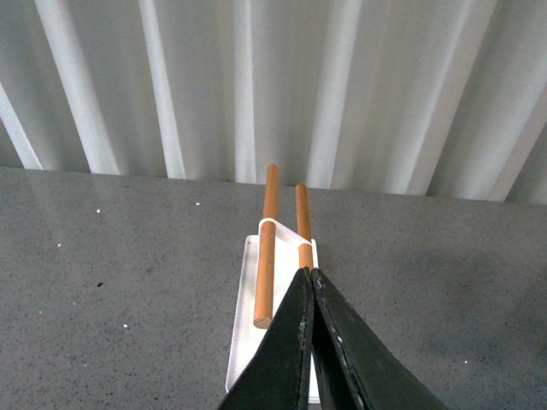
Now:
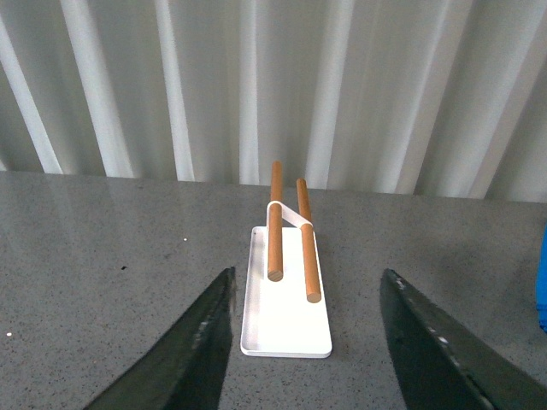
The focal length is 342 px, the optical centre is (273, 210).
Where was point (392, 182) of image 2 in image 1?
[404, 182]
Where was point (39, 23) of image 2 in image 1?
[4, 0]
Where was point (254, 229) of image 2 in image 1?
[248, 238]
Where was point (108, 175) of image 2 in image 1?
[92, 171]
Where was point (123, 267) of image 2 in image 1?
[99, 284]
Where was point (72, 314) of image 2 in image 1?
[35, 343]
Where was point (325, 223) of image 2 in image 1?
[328, 230]
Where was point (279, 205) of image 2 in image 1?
[272, 223]
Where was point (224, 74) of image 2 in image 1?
[216, 61]
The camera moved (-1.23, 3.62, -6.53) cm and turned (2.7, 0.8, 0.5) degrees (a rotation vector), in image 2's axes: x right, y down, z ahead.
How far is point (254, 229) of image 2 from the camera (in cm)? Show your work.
Same point in image 1: (248, 238)
Lens distortion: small
Corrected for the turn = (248, 238) rotated by (-2.7, -0.8, -0.5) degrees = (243, 255)
Shift in y = 255 − 229 = 26 px
Pixels from centre = 255 − 210 = 45 px
Depth = (focal length × move down − pixels from centre × move ahead) ÷ shift = (342 × 3.62 − 45 × (-6.53)) ÷ 26 = (1238.04 − (-293.85)) ÷ 26 = 1531.89 ÷ 26 = 58.9 cm
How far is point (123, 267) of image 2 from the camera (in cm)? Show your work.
Same point in image 1: (99, 284)
Lens distortion: small
Corrected for the turn = (99, 284) rotated by (-2.7, -0.8, -0.5) degrees = (92, 303)
Shift in y = 303 − 267 = 36 px
Pixels from centre = 303 − 210 = 93 px
Depth = (focal length × move down − pixels from centre × move ahead) ÷ shift = (342 × 3.62 − 93 × (-6.53)) ÷ 36 = (1238.04 − (-607.29)) ÷ 36 = 1845.33 ÷ 36 = 51.3 cm
